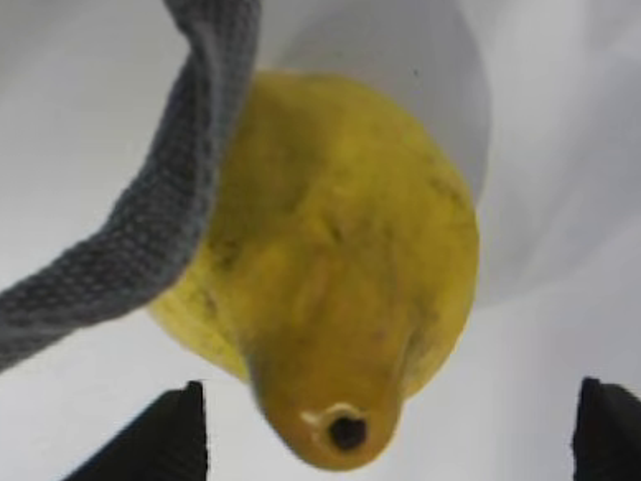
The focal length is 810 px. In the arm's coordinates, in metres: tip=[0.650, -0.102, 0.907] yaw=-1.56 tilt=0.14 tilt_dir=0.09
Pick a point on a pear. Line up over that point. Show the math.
Pear: pixel (332, 269)
Going straight down, the gripper lands at: (386, 441)
Offset right in the image ≈ -0.009 m
Offset up in the image ≈ 0.022 m
Image right, in the arm's axes = (cos(yaw), sin(yaw)) = (cos(-1.56), sin(-1.56)) = (0.011, -1.000)
Image up, in the arm's axes = (-sin(yaw), cos(yaw)) = (1.000, 0.011)
Move = offset right × image right + offset up × image up = -0.009 × (0.011, -1.000) + 0.022 × (1.000, 0.011) = (0.022, 0.009) m
Goal = tip + move = (0.650, -0.102) + (0.022, 0.009) = (0.672, -0.093) m
Length of the move = √(0.022² + 0.009²) = 0.024 m
Lined up already (within 0.02 m)? 0.024 ≥ 0.02, so no
